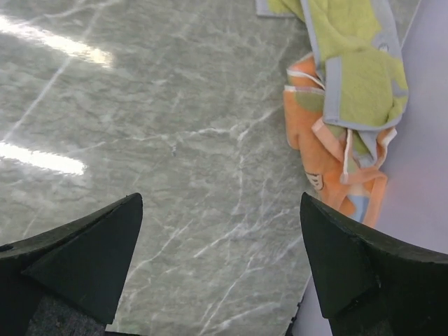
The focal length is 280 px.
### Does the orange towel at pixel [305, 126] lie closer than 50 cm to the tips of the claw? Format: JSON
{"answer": true}

